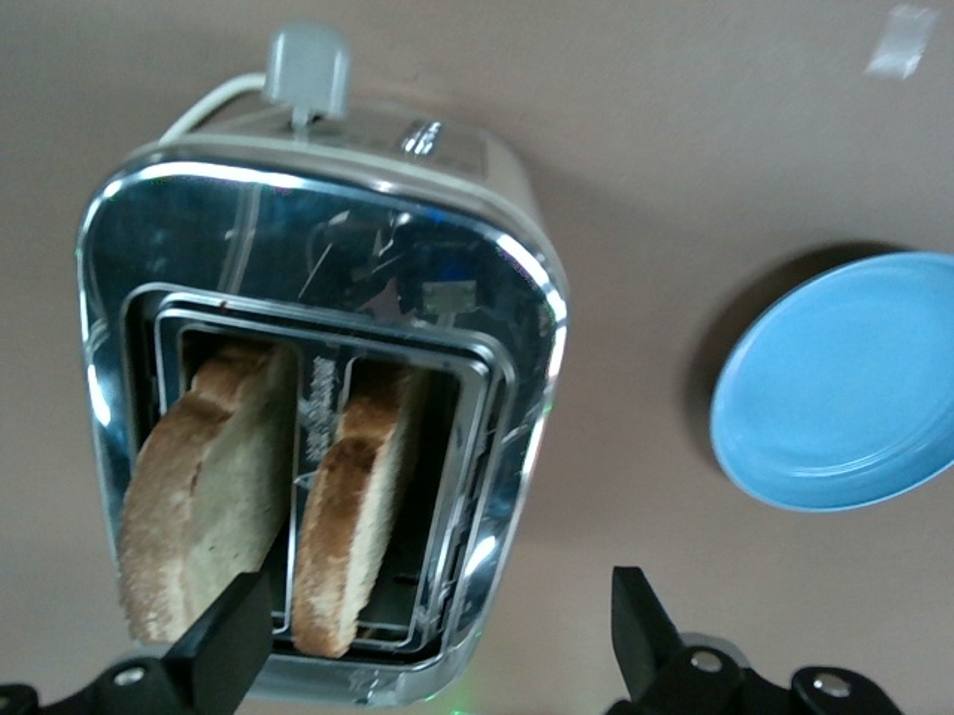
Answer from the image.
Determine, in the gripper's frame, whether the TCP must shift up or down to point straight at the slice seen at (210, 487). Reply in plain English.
For pointing at the slice seen at (210, 487), the required vertical shift in the gripper's frame is up.
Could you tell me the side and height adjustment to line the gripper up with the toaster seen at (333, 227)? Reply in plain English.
To point right at the toaster seen at (333, 227), I need to shift 0.031 m to the left and 0.100 m up.
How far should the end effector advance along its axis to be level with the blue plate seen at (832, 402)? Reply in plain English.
In the pointing direction, the distance still to close between the jaws and the blue plate seen at (832, 402) is 0.239 m.
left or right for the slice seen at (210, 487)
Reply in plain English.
The slice seen at (210, 487) lies to the gripper's left.
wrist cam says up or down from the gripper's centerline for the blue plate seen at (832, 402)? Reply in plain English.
In the camera picture, the vertical way to aim at the blue plate seen at (832, 402) is up.
